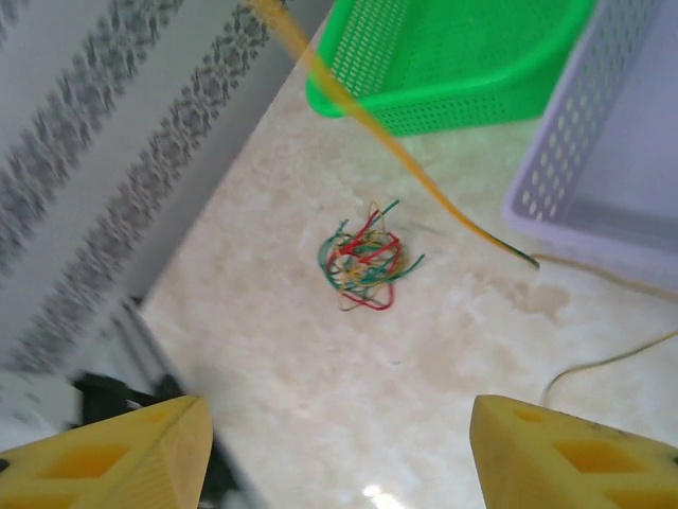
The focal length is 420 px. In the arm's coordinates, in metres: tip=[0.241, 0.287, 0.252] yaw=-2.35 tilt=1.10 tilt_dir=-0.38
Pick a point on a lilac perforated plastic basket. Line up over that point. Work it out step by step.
Lilac perforated plastic basket: pixel (594, 190)
Spot straight below the gripper: (571, 464)
Gap right in the picture ~ 0.065 m
Gap up in the picture ~ 0.185 m
Picture right, in the arm's axes = (cos(yaw), sin(yaw)) = (cos(-2.35), sin(-2.35)) = (-0.703, -0.711)
Picture up, in the arm's axes = (-sin(yaw), cos(yaw)) = (0.711, -0.703)
Move = gap right * picture right + gap up * picture up = 0.065 * (-0.703, -0.711) + 0.185 * (0.711, -0.703) = (0.086, -0.176) m
Goal = tip + move = (0.241, 0.287) + (0.086, -0.176) = (0.327, 0.111) m
Distance to move = sqrt(0.086**2 + (-0.176)**2) = 0.196 m
Lined up before moving (within 0.02 m)? 0.196 >= 0.02, so no
